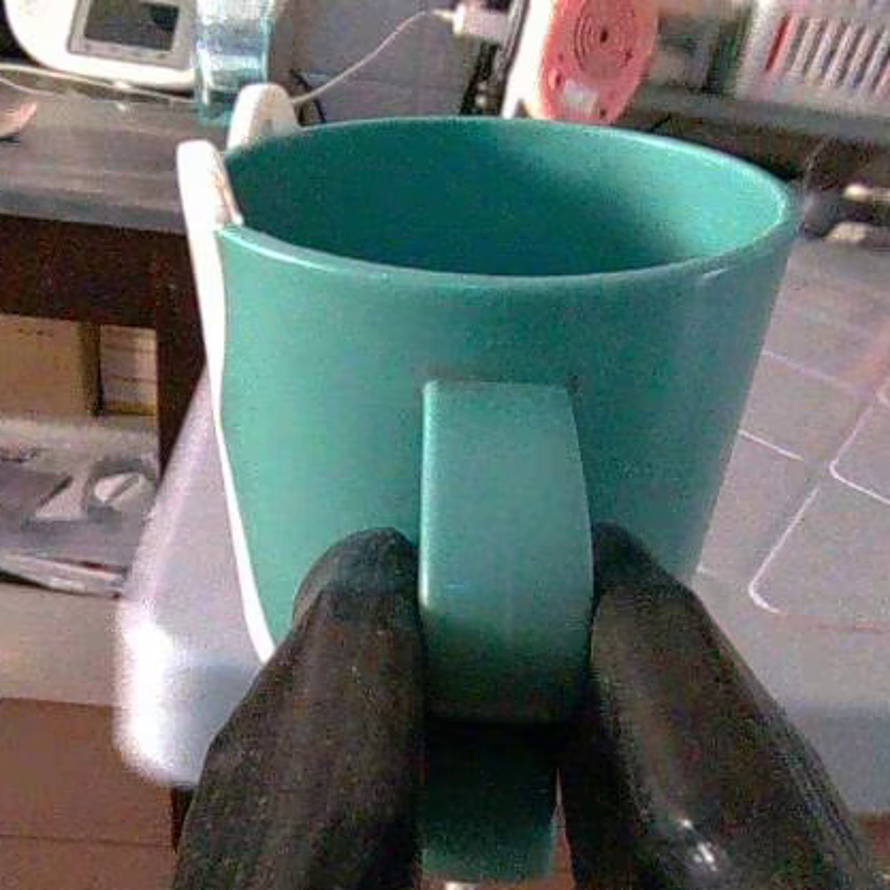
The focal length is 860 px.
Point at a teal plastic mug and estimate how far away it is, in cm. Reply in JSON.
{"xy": [487, 325], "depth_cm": 8.8}
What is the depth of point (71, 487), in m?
1.049
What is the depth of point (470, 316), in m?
0.088
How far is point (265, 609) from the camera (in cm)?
13.3
